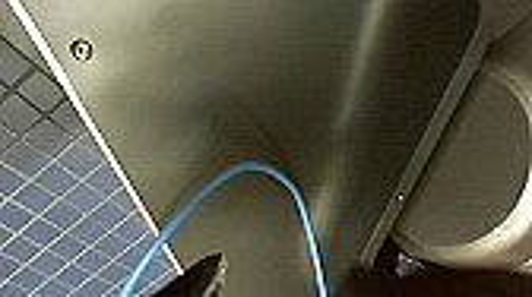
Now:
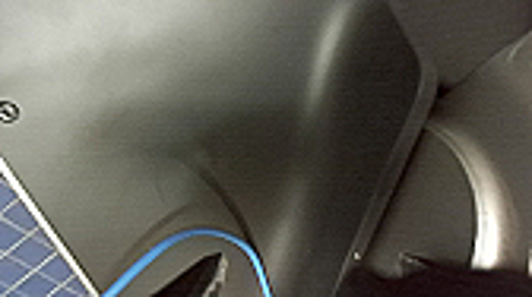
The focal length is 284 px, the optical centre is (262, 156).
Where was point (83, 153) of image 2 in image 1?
[149, 93]
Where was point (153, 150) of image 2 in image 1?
[212, 93]
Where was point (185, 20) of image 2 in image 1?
out of view
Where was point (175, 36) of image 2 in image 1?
out of view
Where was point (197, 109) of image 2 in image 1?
[254, 54]
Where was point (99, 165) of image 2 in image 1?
[163, 106]
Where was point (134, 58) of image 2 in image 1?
[198, 0]
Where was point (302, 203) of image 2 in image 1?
[346, 152]
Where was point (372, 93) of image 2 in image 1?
[425, 38]
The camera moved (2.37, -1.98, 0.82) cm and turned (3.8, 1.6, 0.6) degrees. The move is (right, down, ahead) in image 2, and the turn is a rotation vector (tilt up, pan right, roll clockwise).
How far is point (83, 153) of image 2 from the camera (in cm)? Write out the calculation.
Match in image 1: (149, 93)
Lens distortion: small
Without the rotation = (149, 93) rotated by (-3.8, -1.6, -0.6) degrees = (141, 113)
Shift in x = 141 - 83 = 58 px
Pixels from centre = 141 - 262 = -121 px
Depth = (focal length * move right - pixels from centre * move ahead) / shift = (284 * 2.37 - (-121) * 0.82) / 58 = (673.08 - (-99.22)) / 58 = 772.3 / 58 = 13.3 cm
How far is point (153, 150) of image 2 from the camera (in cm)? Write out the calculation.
Match in image 1: (212, 93)
Lens distortion: small
Without the rotation = (212, 93) rotated by (-3.8, -1.6, -0.6) degrees = (204, 113)
Shift in x = 204 - 153 = 51 px
Pixels from centre = 204 - 262 = -58 px
Depth = (focal length * move right - pixels from centre * move ahead) / shift = (284 * 2.37 - (-58) * 0.82) / 51 = (673.08 - (-47.56)) / 51 = 720.64 / 51 = 14.1 cm
